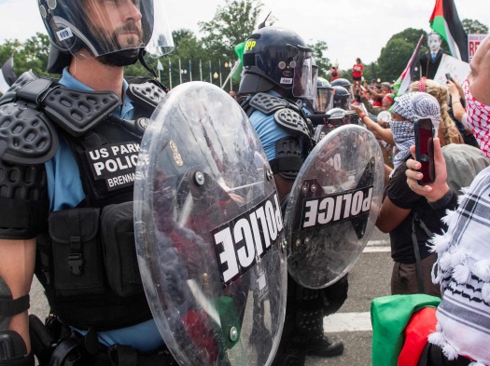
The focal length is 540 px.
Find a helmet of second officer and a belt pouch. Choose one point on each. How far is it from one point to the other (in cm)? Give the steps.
Helmet of second officer: at (278, 64), depth ≈ 187.5 cm
Belt pouch: at (120, 250), depth ≈ 91.9 cm
Difference across the image ≈ 52.0 cm
Depth difference = 187.5 − 91.9 = 95.6 cm
Total distance = √(difference across the image² + depth difference²) = √(52.0² + 95.6²) = 108.8 cm
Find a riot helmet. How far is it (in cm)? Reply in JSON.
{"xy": [100, 0], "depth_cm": 111.6}
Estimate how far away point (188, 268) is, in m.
0.899
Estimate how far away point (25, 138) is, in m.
0.938
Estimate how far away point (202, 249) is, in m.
0.925
